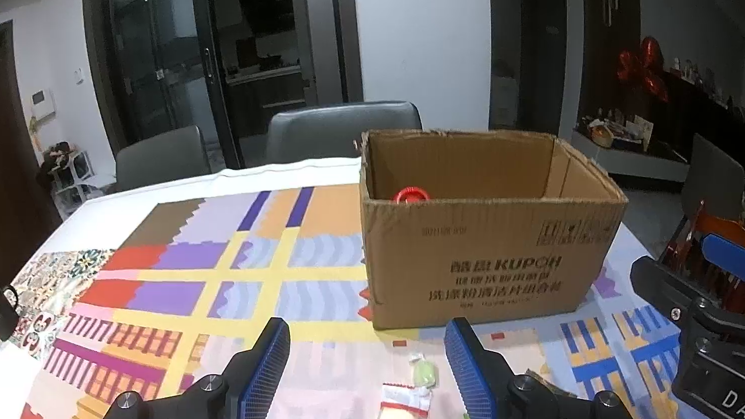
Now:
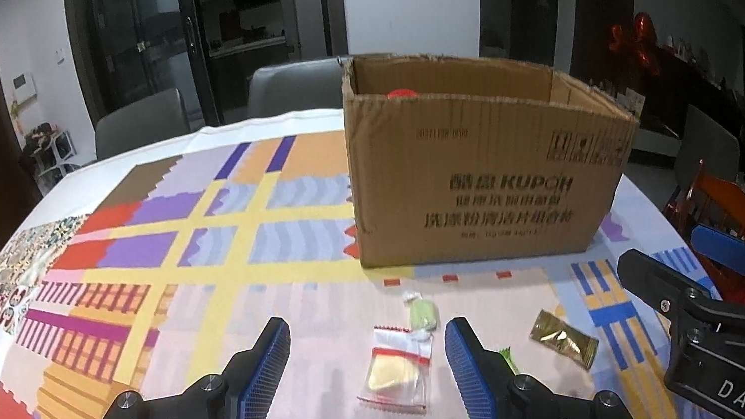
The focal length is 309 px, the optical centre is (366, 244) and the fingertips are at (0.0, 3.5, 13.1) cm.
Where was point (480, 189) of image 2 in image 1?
[477, 271]
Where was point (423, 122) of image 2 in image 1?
[428, 223]
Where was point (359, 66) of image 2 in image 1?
[374, 143]
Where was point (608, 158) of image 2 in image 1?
[596, 236]
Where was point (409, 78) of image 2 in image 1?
[420, 153]
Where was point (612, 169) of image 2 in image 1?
[600, 244]
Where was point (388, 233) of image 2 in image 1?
[396, 305]
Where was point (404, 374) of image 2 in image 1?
out of view
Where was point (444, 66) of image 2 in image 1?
[453, 142]
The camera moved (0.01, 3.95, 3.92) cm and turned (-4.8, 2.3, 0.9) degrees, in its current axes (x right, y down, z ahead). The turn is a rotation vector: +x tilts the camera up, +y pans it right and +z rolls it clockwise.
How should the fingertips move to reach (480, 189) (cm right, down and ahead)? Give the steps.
Match in image 1: (477, 271)
Lens distortion: too large to triangulate
Estimated depth ≈ 20.5 cm
Right of the camera ≈ 8.0 cm
Down from the camera ≈ -3.9 cm
From the fingertips = (right, down, depth) − fingertips = (8.0, -3.9, 20.5) − (0.0, 3.5, 13.1) = (8.0, -7.4, 7.4) cm
If I closed now, would that point be between the fingertips? no
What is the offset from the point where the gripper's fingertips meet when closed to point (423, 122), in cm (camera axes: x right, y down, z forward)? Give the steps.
Match in image 1: (428, 223)
Lens distortion: too large to triangulate
Estimated depth ≈ 17.1 cm
Right of the camera ≈ 3.4 cm
Down from the camera ≈ -7.2 cm
From the fingertips = (right, down, depth) − fingertips = (3.4, -7.2, 17.1) − (0.0, 3.5, 13.1) = (3.4, -10.7, 4.0) cm
If I closed now, would that point be between the fingertips? no
